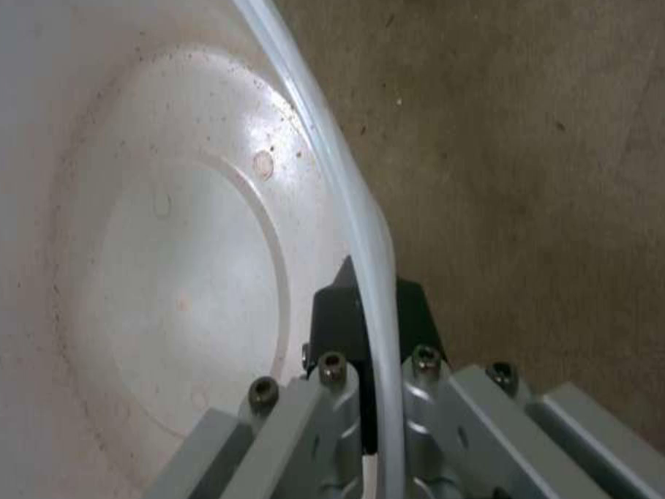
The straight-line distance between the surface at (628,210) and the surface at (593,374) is 9.0 inches.
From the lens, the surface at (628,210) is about 23.8 inches away.
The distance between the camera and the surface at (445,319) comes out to 28.8 inches.
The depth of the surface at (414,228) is 28.9 inches.
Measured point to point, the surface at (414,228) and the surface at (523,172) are 8.4 inches apart.
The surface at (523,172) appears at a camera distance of 25.7 inches.
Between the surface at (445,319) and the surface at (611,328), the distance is 11.1 inches.
